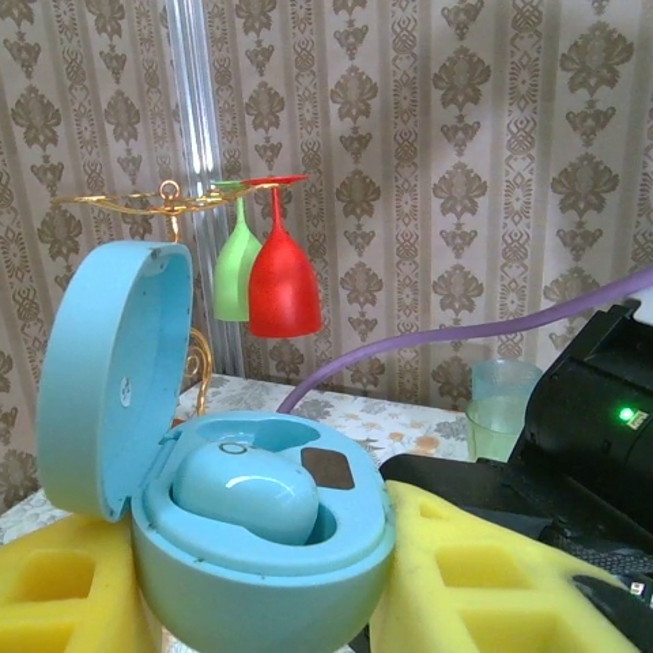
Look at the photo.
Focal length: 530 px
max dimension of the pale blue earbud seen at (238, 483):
2.2 centimetres
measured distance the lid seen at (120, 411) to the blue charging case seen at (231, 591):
3.4 centimetres
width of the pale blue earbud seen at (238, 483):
1.2 centimetres
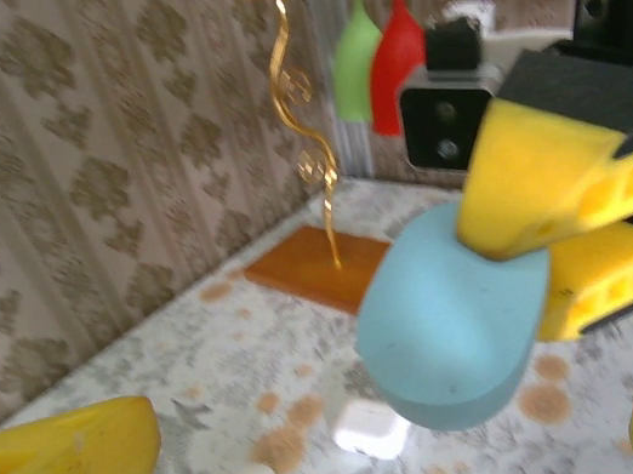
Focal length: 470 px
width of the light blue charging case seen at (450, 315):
3.9 centimetres
